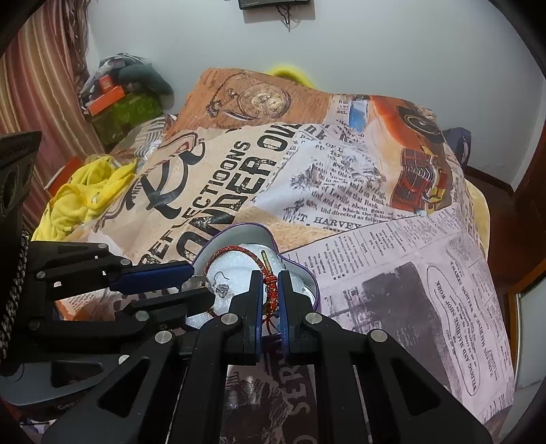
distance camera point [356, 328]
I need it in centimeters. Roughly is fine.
13 centimeters
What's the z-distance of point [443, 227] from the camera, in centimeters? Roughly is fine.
18 centimeters
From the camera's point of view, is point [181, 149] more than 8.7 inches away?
yes
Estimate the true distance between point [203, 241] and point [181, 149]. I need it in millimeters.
310 millimeters
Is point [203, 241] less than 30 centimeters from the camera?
yes
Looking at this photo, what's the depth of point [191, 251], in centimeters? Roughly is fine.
20 centimeters
